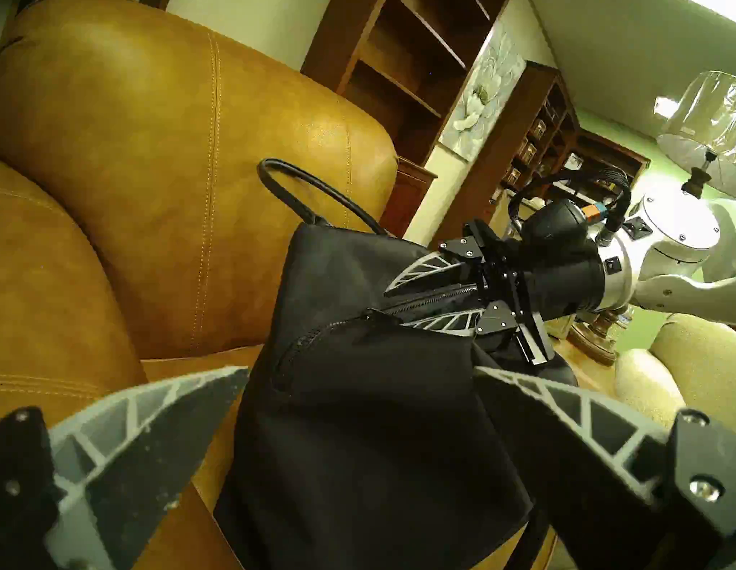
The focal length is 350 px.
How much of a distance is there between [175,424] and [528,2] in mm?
3479

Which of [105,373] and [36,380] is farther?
[105,373]

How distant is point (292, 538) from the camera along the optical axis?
241 millimetres

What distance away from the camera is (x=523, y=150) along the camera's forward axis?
340.3 centimetres

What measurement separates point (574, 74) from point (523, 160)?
42.54 inches

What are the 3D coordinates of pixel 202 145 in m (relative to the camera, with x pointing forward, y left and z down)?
(0.451, 0.226, -0.191)

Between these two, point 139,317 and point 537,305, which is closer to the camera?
point 537,305

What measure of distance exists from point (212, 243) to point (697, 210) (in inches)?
21.91

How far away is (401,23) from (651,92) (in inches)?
104.69

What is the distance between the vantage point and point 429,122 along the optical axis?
7.080ft

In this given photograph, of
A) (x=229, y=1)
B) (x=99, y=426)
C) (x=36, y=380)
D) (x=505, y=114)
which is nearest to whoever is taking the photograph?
(x=99, y=426)

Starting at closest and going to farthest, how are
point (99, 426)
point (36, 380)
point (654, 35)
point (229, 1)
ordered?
1. point (99, 426)
2. point (36, 380)
3. point (229, 1)
4. point (654, 35)

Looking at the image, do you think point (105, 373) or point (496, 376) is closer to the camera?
point (496, 376)

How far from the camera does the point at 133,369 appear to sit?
0.931 feet

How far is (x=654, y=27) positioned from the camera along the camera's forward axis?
5.943 feet

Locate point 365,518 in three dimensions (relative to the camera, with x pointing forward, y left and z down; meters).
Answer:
(0.242, 0.001, 0.170)

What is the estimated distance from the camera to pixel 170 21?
0.424 m

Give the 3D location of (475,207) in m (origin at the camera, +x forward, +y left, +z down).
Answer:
(3.400, -1.064, -0.758)

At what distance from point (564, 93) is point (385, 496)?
159.98 inches

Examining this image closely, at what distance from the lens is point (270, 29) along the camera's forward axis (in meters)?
1.361

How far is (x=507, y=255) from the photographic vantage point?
0.921 feet

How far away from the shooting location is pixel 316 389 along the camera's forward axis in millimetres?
235
